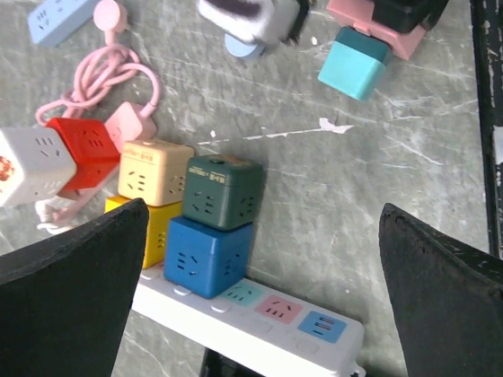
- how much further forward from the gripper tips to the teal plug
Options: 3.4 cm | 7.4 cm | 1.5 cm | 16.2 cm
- 16.2 cm
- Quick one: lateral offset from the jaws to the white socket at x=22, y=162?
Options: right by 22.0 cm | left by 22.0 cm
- left by 22.0 cm
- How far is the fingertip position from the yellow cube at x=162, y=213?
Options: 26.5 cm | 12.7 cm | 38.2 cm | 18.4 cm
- 26.5 cm
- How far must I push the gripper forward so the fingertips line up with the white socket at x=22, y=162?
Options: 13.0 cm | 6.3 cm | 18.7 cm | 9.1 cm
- 13.0 cm
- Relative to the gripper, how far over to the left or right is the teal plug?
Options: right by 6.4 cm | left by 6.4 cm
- right by 6.4 cm
